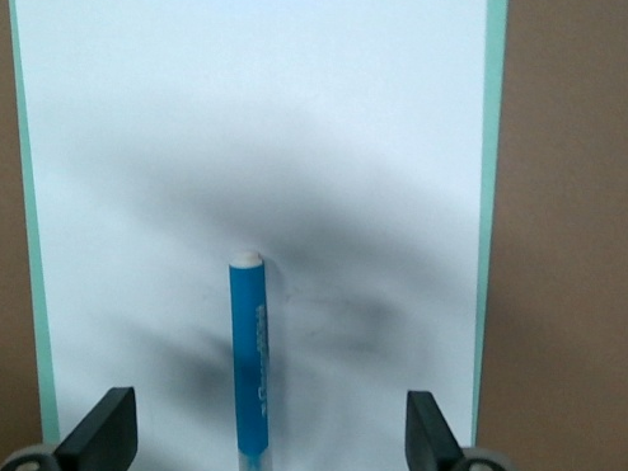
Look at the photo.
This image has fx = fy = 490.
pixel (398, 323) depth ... 9.4 inches
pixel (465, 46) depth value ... 8.5 inches
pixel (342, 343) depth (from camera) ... 9.5 inches
